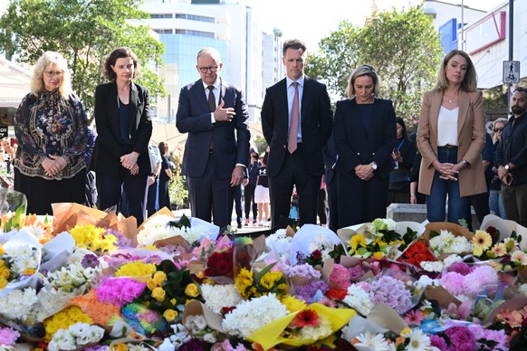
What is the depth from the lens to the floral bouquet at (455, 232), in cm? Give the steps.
Opposite edges: (435, 258), (472, 233)
True size parallel to the image plane ≈ 20.6 cm
Apparent size = sqrt((472 - 435)^2 + (258 - 233)^2) = 45 px
Focal length ≈ 770 px
Distance from the camera = focal length * true size / apparent size = 770 * 20.6 / 45 = 352.5 cm
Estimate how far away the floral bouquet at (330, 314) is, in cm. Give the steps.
Opposite edges: (263, 350), (353, 309)
True size parallel to the image plane ≈ 31.0 cm
Apparent size = sqrt((353 - 263)^2 + (350 - 309)^2) = 99 px
Distance from the camera = focal length * true size / apparent size = 770 * 31.0 / 99 = 241.1 cm
